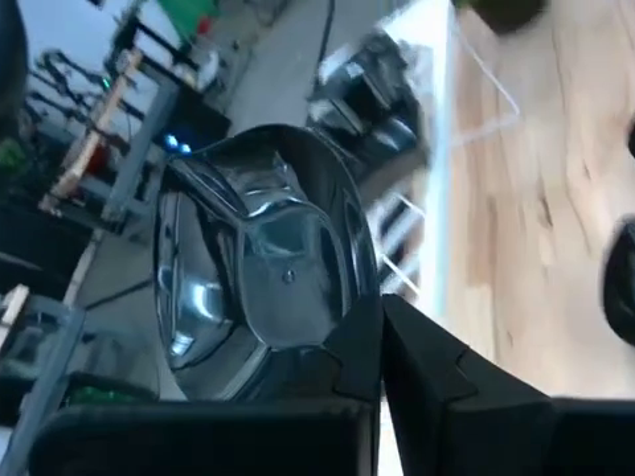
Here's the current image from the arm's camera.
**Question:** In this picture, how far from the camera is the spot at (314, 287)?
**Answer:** Approximately 13.2 centimetres.

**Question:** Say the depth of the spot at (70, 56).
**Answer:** Approximately 327.9 centimetres.

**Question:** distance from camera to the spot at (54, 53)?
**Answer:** Approximately 323.6 centimetres.

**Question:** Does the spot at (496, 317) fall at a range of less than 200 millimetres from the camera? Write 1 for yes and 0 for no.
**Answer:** 0

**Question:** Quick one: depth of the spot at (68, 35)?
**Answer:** Approximately 327.5 centimetres.

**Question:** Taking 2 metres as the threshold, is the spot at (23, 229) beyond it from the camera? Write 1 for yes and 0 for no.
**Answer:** 1

